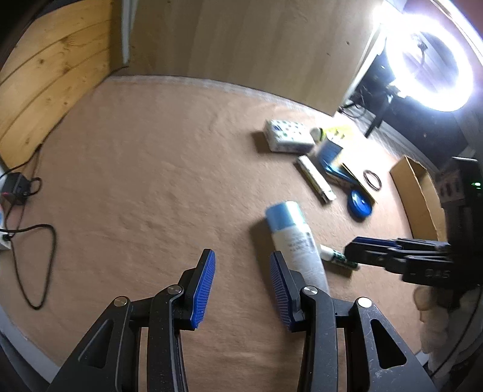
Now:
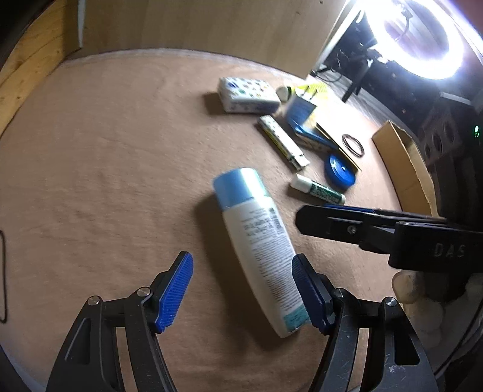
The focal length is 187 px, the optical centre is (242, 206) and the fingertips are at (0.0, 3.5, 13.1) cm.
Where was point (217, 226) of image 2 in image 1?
[267, 244]
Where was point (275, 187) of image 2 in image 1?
[309, 216]
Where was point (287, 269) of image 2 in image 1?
[316, 277]
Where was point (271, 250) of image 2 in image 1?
[306, 262]
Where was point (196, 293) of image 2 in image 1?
[249, 293]
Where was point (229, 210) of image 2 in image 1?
[277, 232]
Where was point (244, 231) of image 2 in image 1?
[288, 248]
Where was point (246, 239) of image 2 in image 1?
[289, 254]
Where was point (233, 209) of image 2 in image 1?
[280, 232]
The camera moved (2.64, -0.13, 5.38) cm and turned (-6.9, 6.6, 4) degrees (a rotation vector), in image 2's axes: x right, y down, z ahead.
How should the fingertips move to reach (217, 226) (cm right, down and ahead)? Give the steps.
Same point in image 1: (267, 244)
Lens distortion: small
With the camera's turn undone = (267, 244) rotated by (6.9, -6.6, -4) degrees = (247, 220)
Disparity in x = 247 - 217 = 30 px
Pixels from centre = 247 - 242 = 5 px
Depth = (focal length × move right - pixels from centre × move ahead) / disparity = (187 × 2.64 - 5 × 5.38) / 30 = (493.68 - 26.9) / 30 = 466.78 / 30 = 15.6 cm
Right of the camera = (x - centre x) × depth / focal length = (217 - 242) × 15.6 / 187 = -2.1 cm
Down from the camera = (y - centre y) × depth / focal length = (226 - 206) × 15.6 / 187 = 1.7 cm
From the fingertips = (right, down, depth) - fingertips = (-2.1, 1.7, 15.6) - (0.0, 3.5, 13.1) = (-2.1, -1.8, 2.5) cm
If I closed now, would that point be between the fingertips? no
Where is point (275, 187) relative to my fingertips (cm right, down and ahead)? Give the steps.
Same point in image 1: (309, 216)
Lens distortion: too large to triangulate
Estimated depth ≈ 19.1 cm
Right of the camera = (x - centre x) × depth / focal length = (275 - 242) × 19.1 / 187 = 3.4 cm
Down from the camera = (y - centre y) × depth / focal length = (187 - 206) × 19.1 / 187 = -1.9 cm
From the fingertips = (right, down, depth) - fingertips = (3.4, -1.9, 19.1) - (0.0, 3.5, 13.1) = (3.4, -5.4, 6.0) cm
If I closed now, would that point be between the fingertips? no
